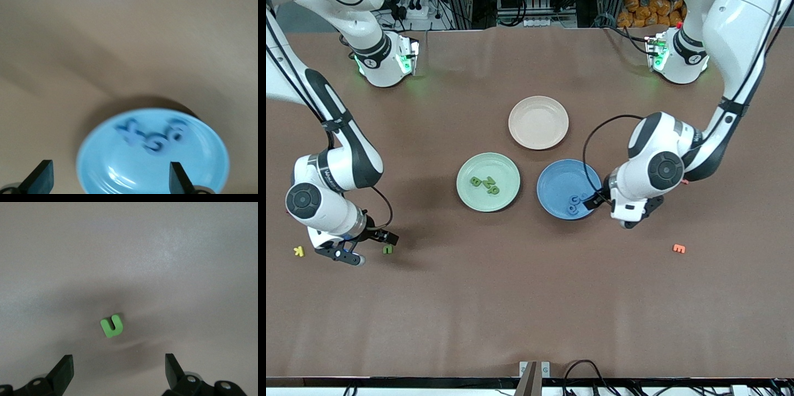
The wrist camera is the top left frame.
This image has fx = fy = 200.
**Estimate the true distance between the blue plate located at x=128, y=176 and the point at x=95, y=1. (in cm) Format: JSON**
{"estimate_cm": 23.8}

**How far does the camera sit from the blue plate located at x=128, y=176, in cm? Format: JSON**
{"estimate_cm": 29.5}

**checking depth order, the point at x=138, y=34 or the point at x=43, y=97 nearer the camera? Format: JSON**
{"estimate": "point at x=138, y=34"}

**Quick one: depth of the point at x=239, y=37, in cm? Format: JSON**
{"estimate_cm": 21.4}

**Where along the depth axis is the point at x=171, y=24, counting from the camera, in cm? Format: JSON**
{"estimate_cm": 20.9}

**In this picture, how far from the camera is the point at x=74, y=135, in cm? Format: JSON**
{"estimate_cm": 27.0}

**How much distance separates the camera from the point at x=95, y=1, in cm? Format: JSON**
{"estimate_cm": 20.0}

